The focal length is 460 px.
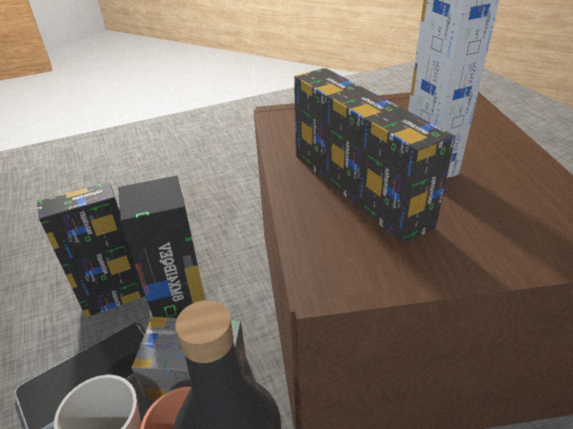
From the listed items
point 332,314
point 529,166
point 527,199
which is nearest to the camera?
point 332,314

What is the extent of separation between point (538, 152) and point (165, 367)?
0.47m

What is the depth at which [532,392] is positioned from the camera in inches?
18.41

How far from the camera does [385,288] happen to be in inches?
14.43

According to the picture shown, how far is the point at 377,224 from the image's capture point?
42.8cm

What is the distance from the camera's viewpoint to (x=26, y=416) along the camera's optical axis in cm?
52.5

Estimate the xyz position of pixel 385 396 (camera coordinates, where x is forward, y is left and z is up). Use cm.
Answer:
(43.2, -9.2, -17.0)

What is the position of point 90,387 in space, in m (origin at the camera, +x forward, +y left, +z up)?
(0.475, 0.201, -0.178)

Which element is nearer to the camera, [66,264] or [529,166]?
[529,166]

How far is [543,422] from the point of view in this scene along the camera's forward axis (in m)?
0.51

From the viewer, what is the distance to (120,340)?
60.2 cm

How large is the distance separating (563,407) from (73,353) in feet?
1.91

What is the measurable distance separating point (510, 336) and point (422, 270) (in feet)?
0.34

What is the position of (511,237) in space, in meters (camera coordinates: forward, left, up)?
(0.408, -0.198, -0.020)

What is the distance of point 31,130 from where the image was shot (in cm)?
251.3

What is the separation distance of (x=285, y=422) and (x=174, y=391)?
13.4 centimetres

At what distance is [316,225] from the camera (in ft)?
1.41

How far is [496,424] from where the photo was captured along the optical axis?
50.1 cm

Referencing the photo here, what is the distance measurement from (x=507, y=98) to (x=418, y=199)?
2.995 ft

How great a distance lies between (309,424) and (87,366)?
0.30 m

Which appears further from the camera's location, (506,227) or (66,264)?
(66,264)

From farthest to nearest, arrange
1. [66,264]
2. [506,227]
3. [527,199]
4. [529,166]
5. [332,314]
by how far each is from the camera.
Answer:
[66,264], [529,166], [527,199], [506,227], [332,314]
